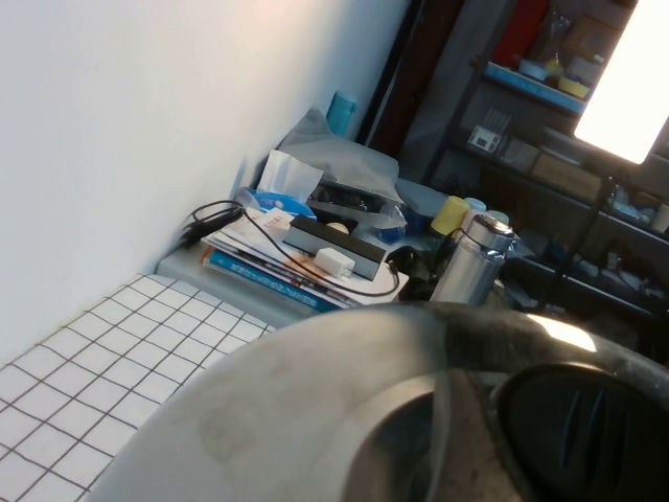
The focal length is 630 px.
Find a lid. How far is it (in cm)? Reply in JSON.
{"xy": [486, 230], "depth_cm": 59.8}
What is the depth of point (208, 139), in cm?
74.5
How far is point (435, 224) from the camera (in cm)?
84.7
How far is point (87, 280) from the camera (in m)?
0.65
